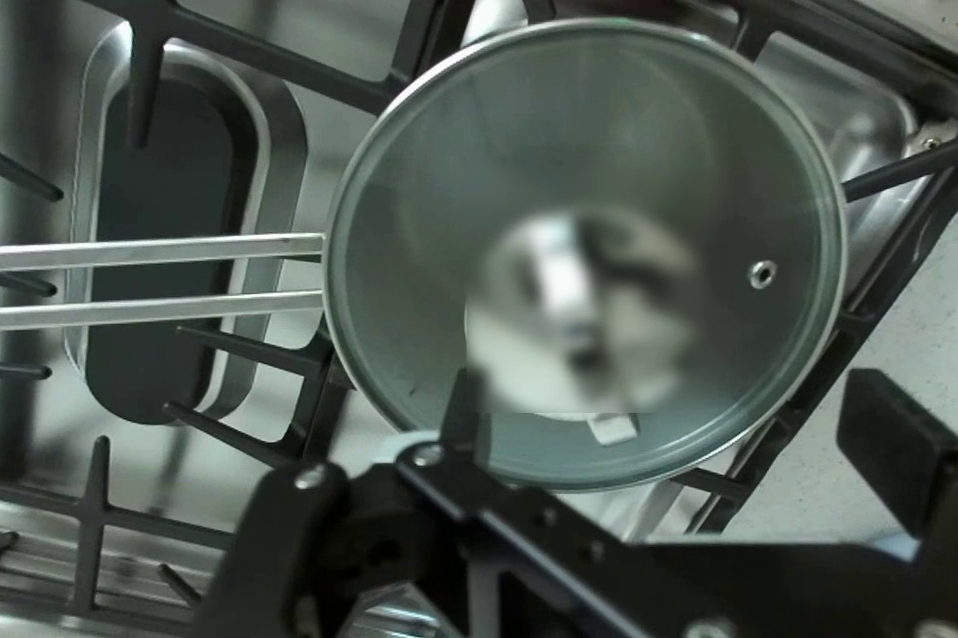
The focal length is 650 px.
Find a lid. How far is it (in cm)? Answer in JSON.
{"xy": [595, 127], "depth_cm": 19.8}
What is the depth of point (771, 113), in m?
0.19
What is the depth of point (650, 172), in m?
0.21
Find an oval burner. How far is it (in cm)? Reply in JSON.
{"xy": [174, 182], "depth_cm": 34.1}
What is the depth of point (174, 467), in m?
0.45
